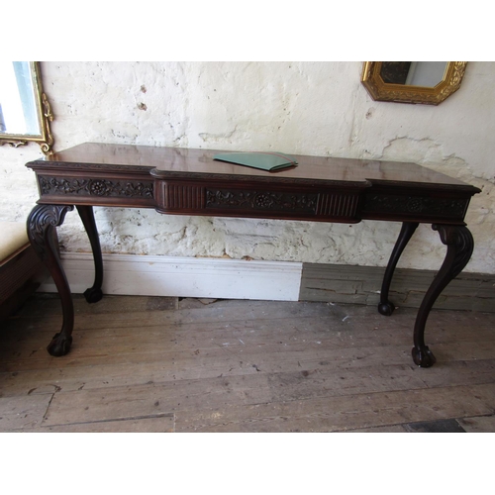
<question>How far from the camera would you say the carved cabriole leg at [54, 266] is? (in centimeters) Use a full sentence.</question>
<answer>The distance from the camera to the carved cabriole leg at [54, 266] is 164.0 centimeters.</answer>
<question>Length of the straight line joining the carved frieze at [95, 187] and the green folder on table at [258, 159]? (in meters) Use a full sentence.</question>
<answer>The segment joining the carved frieze at [95, 187] and the green folder on table at [258, 159] has a length of 0.650 meters.</answer>
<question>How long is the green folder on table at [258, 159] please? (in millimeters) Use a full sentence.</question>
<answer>The longest visible dimension of the green folder on table at [258, 159] is 345 millimeters.</answer>
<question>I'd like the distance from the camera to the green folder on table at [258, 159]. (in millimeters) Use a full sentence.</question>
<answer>In camera coordinates, the green folder on table at [258, 159] has a depth of 1640 millimeters.</answer>
